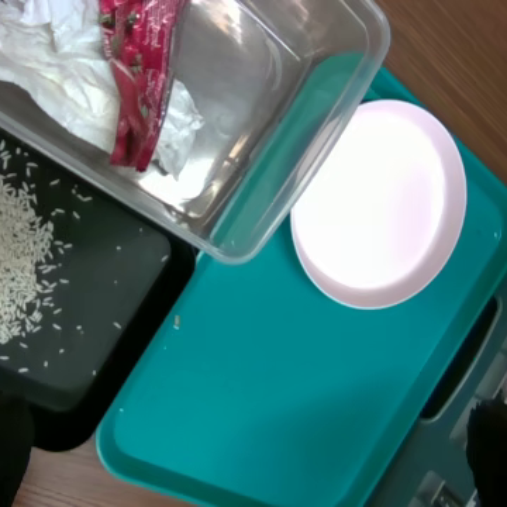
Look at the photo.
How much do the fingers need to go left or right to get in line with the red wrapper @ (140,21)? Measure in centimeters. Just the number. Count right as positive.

-7.0

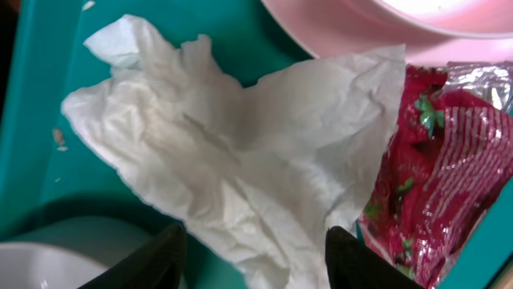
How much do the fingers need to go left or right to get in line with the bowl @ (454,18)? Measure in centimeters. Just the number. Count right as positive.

8.4

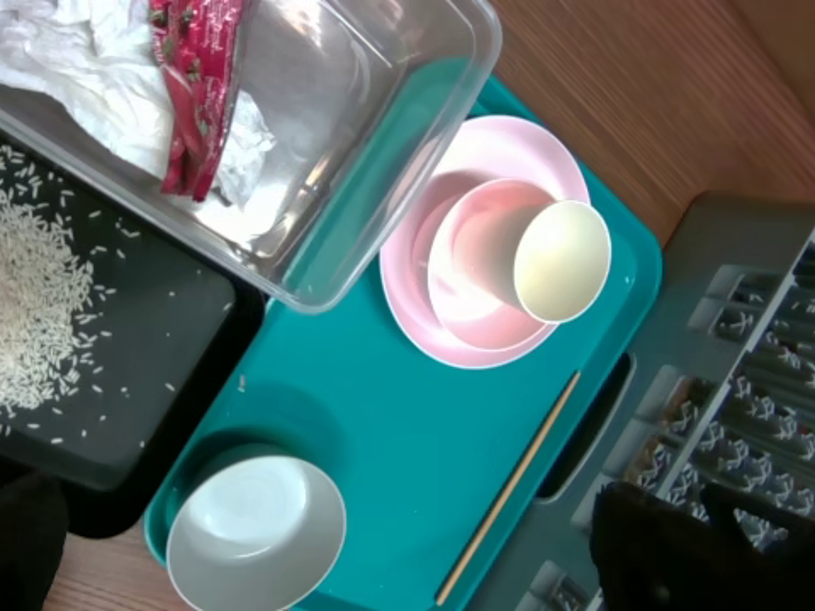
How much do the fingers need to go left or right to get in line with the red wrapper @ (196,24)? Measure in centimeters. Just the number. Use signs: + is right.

-6.9

